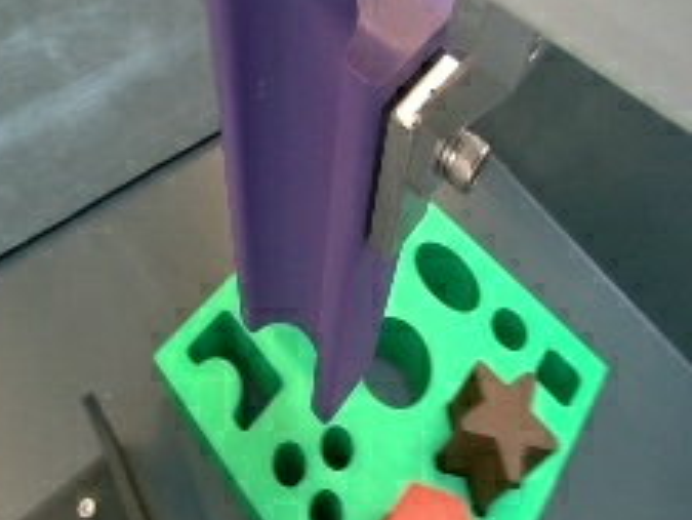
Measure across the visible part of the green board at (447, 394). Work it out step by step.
Physical size ≈ 24.3 cm
Edge pixels: (255, 518), (557, 323)
Apparent size = √((557 - 255)² + (518 - 323)²) = 359 px
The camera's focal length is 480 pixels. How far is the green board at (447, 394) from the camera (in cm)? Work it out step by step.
Distance = focal length × physical size / apparent size = 480 × 24.3 / 359 = 32.5 cm
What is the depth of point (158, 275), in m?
0.41
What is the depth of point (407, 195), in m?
0.12
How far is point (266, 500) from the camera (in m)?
0.29
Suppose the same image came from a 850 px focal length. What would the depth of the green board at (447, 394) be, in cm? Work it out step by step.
Distance = focal length × physical size / apparent size = 850 × 24.3 / 359 = 57.5 cm
